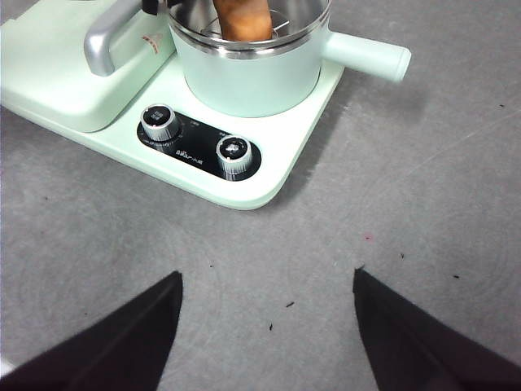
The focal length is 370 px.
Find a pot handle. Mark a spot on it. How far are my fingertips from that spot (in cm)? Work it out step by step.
Where the fingertips would meet: pixel (269, 282), depth ≈ 12.3 cm
Pot handle: pixel (373, 57), depth ≈ 34.1 cm
Ahead = object depth - fingertip depth = 34.1 - 12.3 = 21.8 cm
Right of the fingertips ≈ 9.7 cm
Down from the fingertips ≈ -15.6 cm
Straight-line distance = √(ahead² + right² + down²) = √(21.8² + 9.7² + (-15.6)²) = 28.5 cm
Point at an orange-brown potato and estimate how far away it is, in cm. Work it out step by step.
Pixel: (245, 19)
Opposite edges: (219, 20), (271, 20)
Apparent size = 271 - 219 = 52 px
Real size ≈ 5.0 cm
Depth = focal length × real size / apparent size = 370 × 5.0 / 52 = 35.6 cm
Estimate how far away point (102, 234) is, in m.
0.381
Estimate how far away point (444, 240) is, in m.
0.377
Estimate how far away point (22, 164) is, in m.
0.422
